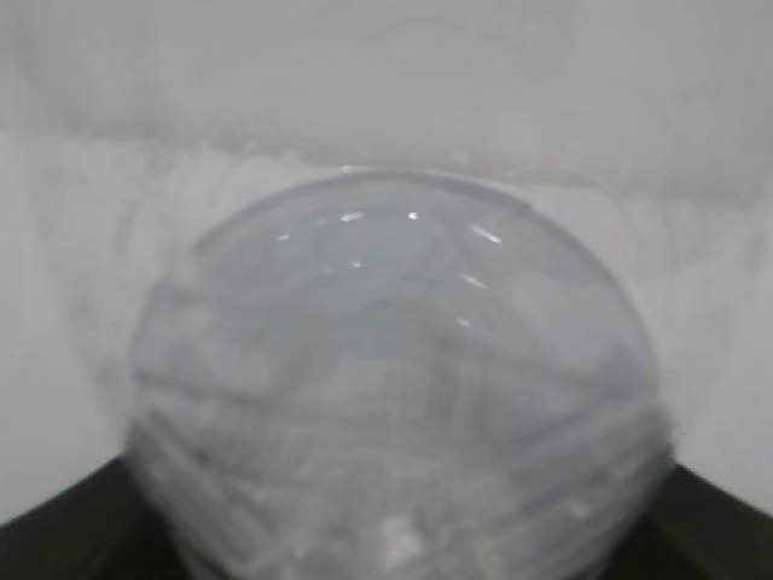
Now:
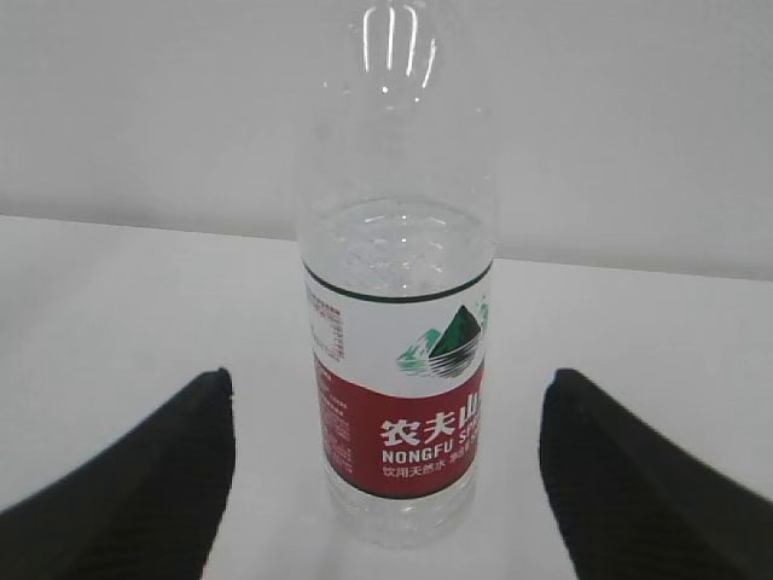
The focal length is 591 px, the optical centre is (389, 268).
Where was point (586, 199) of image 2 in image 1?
[656, 108]
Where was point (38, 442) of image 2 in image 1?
out of view
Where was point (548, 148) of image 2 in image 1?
[613, 33]
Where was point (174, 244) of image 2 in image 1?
[115, 160]
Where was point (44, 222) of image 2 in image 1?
out of view
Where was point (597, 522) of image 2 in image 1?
on the gripper
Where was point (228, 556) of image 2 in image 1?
out of view
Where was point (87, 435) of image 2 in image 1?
out of view
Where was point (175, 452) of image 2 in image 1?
on the gripper
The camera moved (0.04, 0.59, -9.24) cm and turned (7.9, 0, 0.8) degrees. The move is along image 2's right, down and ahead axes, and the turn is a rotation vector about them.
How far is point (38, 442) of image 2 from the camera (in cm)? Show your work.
Match in image 1: out of view, so can't triangulate
Estimated depth ≈ 28.9 cm
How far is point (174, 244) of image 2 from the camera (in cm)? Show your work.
Match in image 1: (115, 160)
Lens distortion: small
Corrected for the turn = (115, 160) rotated by (-7.9, 0, -0.8) degrees = (118, 246)
Parallax in x = 118 - 174 = -56 px
Pixels from centre = 118 - 389 = -271 px
Depth = (focal length · move right - pixels from centre · move ahead) / parallax = (591 · 0.04 - (-271) · (-9.24)) / (-56) = (23.64 - 2504.04) / (-56) = -2480.4 / (-56) = 44.3 cm
